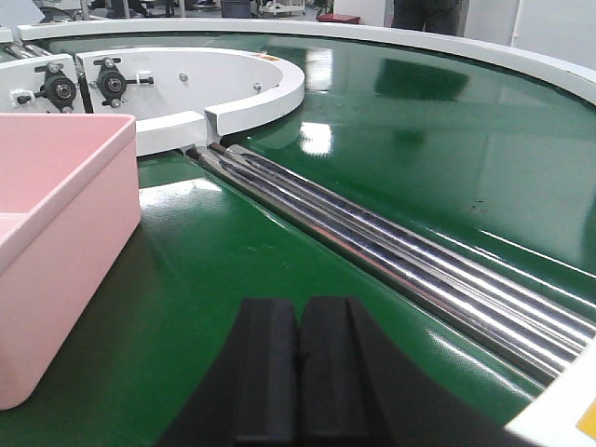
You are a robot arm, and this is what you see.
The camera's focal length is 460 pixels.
**Question:** From the camera, how far is the surface at (460, 411)? Tell me briefly.
**Answer:** About 2.9 in.

**Question:** In this picture, how far from the camera is the surface at (180, 123)? Tell me briefly.
**Answer:** Approximately 23.3 in.

**Question:** At which pixel can you see the pink bin, and how far away, in inches? Answer none if you can't see it.
**Answer:** (57, 241), 11.1 in

